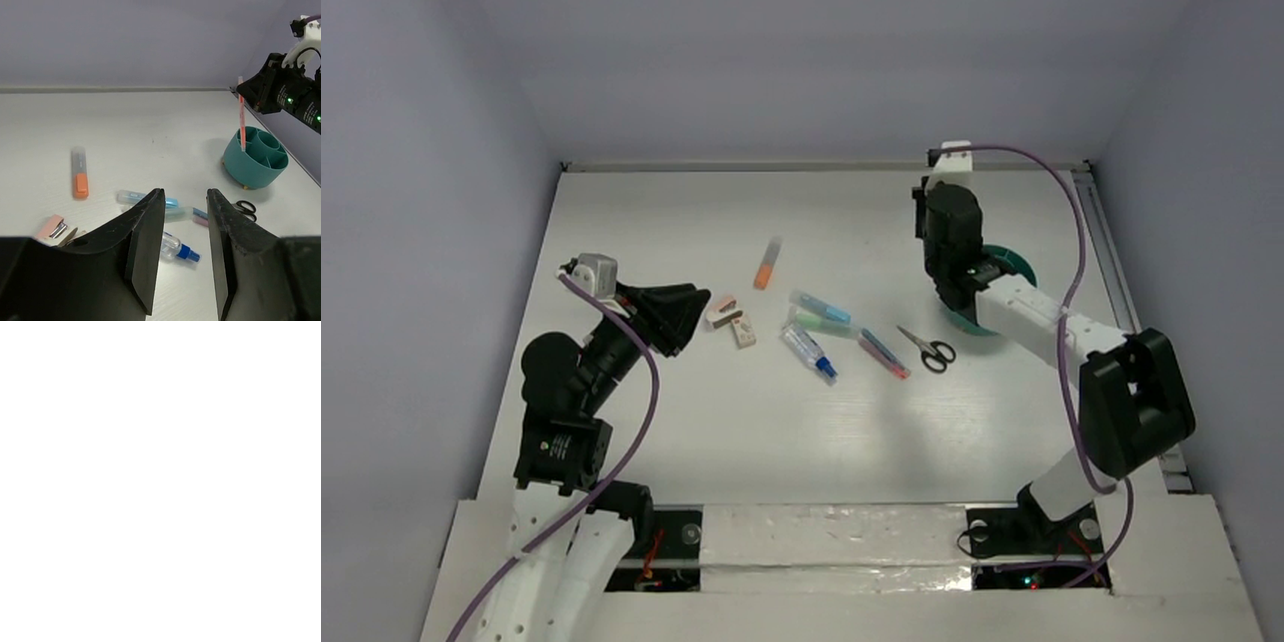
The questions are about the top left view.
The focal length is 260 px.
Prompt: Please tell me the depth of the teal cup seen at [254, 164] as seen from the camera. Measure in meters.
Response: 0.591 m

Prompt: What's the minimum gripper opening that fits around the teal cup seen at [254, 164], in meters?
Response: 0.142 m

